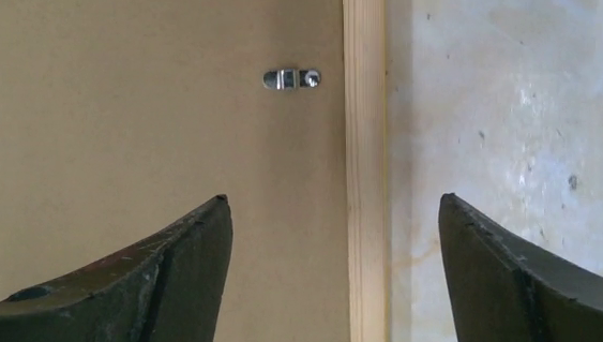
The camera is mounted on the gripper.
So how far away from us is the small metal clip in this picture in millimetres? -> 194
